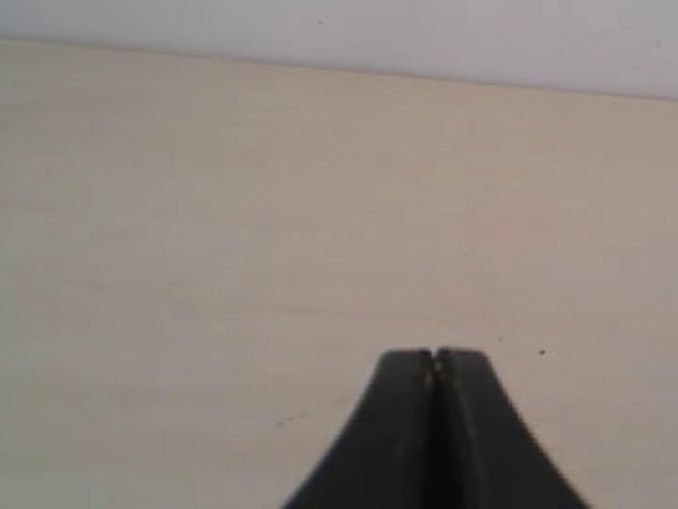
Relative to the spot at 104,430, the spot at 172,253 is further back by 3.9 inches.
The range from the camera to the spot at 383,308 is 18.0 inches.
The spot at 232,19 and the spot at 439,396 sit about 24.1 inches from each other.
The Euclidean distance from the spot at 383,308 to the spot at 104,430 measures 5.5 inches.
